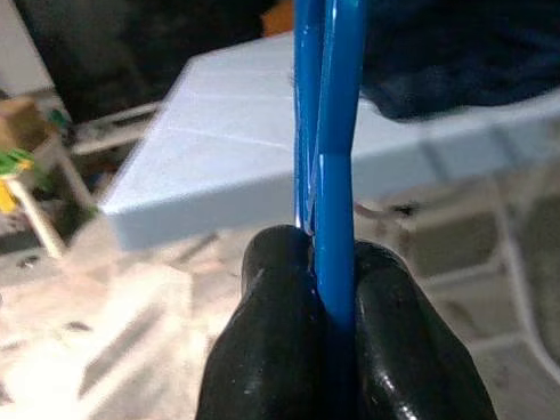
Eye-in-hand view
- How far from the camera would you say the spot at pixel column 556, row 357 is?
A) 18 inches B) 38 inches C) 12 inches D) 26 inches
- B)
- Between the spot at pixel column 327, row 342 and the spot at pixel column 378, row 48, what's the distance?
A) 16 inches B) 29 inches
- A)
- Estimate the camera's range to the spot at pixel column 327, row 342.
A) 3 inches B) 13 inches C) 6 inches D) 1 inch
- A)
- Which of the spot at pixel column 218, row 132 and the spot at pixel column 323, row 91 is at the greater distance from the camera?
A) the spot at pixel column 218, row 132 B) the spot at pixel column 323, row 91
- A)
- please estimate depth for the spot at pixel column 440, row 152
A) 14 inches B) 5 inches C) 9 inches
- A)
